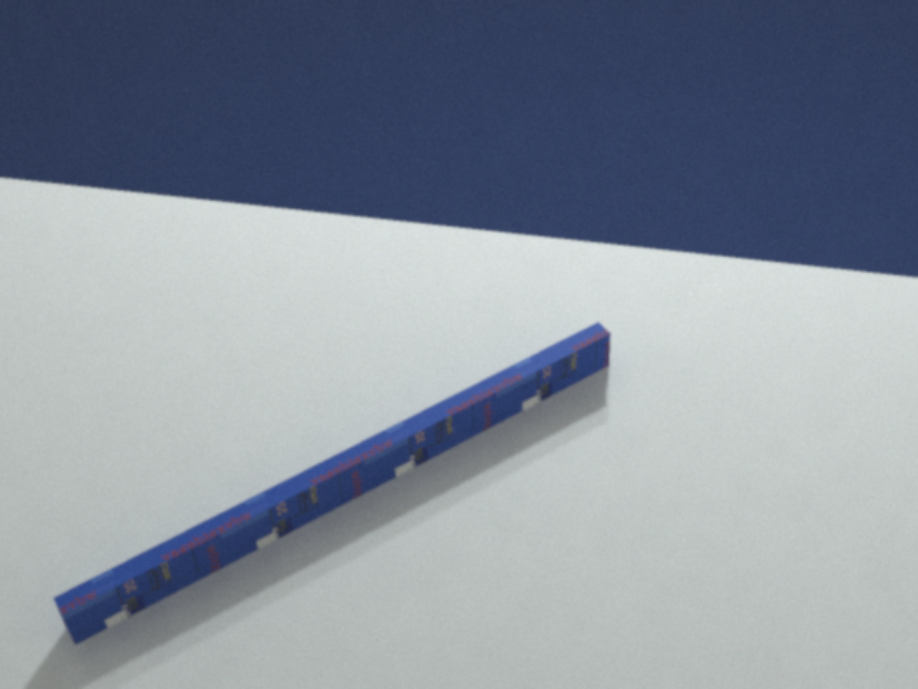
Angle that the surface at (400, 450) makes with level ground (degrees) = 89°
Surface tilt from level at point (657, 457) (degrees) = 0°
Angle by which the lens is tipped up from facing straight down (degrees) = 45°
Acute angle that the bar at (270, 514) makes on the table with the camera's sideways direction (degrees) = 33°
